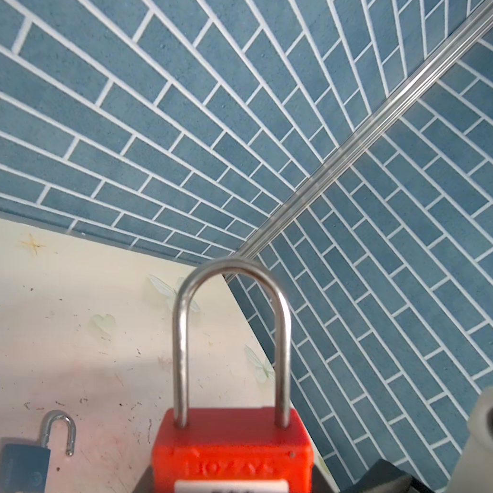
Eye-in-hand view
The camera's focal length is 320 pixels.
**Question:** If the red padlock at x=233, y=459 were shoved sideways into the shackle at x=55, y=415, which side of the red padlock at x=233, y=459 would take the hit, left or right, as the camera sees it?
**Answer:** left

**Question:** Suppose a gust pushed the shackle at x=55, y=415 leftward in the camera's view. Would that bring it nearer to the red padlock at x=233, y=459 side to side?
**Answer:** no

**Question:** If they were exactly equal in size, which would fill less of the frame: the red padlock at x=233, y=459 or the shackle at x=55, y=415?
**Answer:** the shackle

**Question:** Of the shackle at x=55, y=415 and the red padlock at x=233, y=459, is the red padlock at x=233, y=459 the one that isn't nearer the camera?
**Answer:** no

